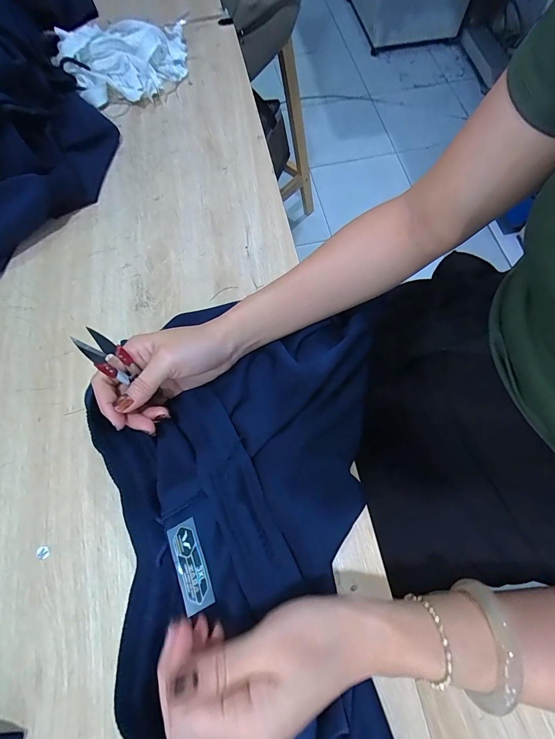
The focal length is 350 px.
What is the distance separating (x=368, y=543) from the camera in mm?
320

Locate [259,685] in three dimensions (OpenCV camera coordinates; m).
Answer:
(-0.009, 0.170, 0.188)

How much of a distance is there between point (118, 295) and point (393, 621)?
16.35 inches

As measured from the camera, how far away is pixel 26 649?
0.29m

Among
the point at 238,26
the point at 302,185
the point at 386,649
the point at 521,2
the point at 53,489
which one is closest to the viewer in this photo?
the point at 386,649

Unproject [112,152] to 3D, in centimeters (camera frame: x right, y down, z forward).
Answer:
(-23.4, -30.8, 49.5)

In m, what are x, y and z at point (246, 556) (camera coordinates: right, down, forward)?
(-0.025, 0.151, 0.282)

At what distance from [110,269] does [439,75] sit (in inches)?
79.81

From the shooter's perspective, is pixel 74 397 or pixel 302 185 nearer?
pixel 74 397

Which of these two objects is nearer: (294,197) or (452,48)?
(294,197)

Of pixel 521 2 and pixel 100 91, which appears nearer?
pixel 100 91

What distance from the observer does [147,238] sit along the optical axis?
0.45m

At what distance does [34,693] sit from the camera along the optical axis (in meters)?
0.28

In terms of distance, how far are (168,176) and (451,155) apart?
35.7 cm

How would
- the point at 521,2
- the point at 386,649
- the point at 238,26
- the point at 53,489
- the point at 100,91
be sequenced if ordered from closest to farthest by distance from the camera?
the point at 386,649 → the point at 53,489 → the point at 100,91 → the point at 238,26 → the point at 521,2

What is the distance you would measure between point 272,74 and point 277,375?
0.90 metres

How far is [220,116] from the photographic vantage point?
519mm

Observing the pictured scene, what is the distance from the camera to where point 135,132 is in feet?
1.67

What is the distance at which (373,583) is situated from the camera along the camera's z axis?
0.31m

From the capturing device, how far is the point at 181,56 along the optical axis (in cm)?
54.9

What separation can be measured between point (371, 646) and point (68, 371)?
371 mm

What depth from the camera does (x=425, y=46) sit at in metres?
1.72

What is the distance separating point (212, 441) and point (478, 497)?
10.00 inches
